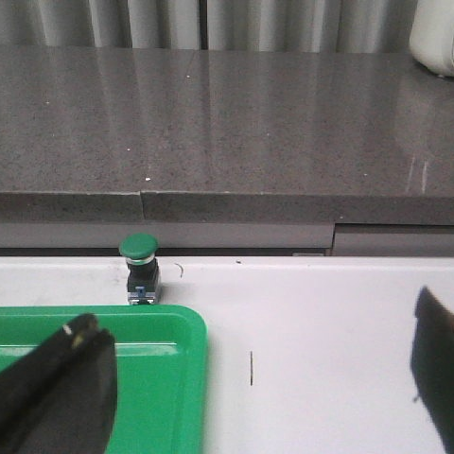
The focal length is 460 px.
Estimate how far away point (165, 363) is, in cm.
43.8
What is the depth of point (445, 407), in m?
0.099
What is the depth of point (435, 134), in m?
0.678
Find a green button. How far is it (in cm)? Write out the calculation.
Pixel: (138, 246)
Opposite edges: (119, 246), (157, 246)
Size in pixels = 157 − 119 = 38 px
Actual size ≈ 3.7 cm
Depth = focal length × actual size / size in pixels = 460 × 3.7 / 38 = 44.8 cm
